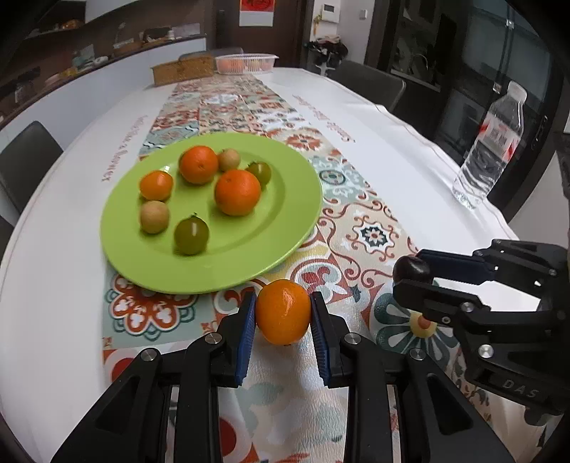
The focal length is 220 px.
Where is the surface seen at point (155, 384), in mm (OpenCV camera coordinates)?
(-43, 48, 53)

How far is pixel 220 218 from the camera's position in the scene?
0.187 m

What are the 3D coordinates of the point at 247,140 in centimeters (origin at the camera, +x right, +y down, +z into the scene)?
(-4.4, -12.7, 25.1)

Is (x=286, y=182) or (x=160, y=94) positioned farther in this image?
(x=160, y=94)

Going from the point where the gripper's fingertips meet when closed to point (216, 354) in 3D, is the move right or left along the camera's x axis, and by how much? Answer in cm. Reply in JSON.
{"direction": "left", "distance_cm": 2.5}

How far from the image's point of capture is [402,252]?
18.5 cm

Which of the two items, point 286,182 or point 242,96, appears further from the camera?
point 242,96

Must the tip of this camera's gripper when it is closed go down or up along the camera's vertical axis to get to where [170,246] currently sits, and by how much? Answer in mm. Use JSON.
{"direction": "up", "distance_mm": 31}

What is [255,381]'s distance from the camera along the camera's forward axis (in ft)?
0.379

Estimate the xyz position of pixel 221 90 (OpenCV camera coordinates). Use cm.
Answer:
(-17.1, -42.2, 48.7)

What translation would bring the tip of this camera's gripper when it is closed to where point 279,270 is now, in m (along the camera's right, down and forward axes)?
(-0.002, -0.013, 0.036)

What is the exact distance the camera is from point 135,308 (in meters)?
0.134

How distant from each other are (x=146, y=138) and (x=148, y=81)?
1.593 m

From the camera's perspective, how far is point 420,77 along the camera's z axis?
1.766 metres

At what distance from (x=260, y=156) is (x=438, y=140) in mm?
1454

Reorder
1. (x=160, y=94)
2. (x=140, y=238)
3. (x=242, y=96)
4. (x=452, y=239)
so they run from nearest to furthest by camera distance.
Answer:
(x=140, y=238) → (x=452, y=239) → (x=242, y=96) → (x=160, y=94)

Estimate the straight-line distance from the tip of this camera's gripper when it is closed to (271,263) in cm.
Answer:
2.5

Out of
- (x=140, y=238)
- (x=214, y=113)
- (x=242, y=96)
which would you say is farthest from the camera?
(x=242, y=96)

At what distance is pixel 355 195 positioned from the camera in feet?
0.750

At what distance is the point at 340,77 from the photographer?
0.647 m

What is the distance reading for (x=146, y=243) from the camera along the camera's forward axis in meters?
0.158

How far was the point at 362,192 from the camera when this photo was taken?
0.766 feet

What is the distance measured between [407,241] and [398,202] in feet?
0.202

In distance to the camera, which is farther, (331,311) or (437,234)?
(437,234)

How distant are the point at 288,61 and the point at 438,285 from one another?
2.487 metres

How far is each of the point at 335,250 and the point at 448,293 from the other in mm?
104

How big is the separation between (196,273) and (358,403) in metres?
0.125
